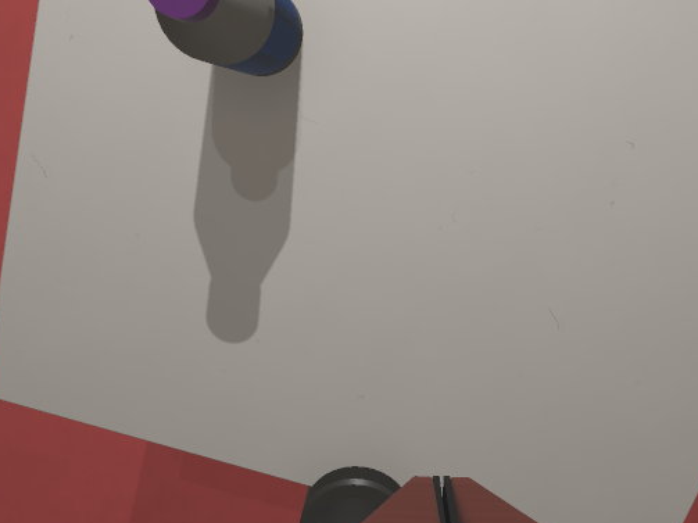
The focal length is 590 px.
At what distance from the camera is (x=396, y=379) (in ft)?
1.50

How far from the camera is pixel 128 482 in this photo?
143.0cm

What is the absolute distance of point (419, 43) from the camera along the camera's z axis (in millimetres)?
399

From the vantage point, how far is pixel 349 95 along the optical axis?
1.348 ft

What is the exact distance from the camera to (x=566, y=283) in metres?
0.43

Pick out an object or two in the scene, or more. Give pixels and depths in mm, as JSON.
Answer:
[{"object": "bottle", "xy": [222, 6], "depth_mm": 277}]

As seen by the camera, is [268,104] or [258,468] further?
[258,468]

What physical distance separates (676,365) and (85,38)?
0.49 meters

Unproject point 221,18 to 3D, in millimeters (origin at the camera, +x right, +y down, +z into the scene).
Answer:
(-59, -113, 281)

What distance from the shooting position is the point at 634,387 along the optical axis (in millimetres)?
443

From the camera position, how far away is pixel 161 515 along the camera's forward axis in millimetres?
1445

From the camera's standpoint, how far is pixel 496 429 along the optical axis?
46.1 cm

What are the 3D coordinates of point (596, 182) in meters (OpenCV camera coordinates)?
(0.174, -0.056, 0.410)

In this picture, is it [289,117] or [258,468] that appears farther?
[258,468]

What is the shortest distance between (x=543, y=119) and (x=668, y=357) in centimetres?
20.4

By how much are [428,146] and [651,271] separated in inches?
7.37

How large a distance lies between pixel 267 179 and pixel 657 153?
275 millimetres

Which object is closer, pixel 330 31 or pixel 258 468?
pixel 330 31
